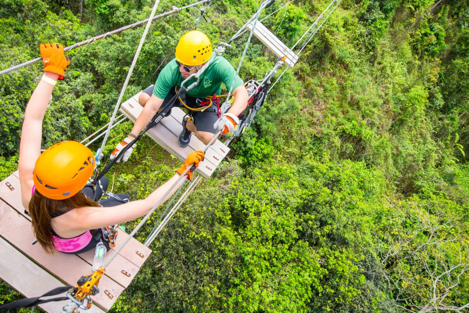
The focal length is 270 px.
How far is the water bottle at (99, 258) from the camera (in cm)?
217.4
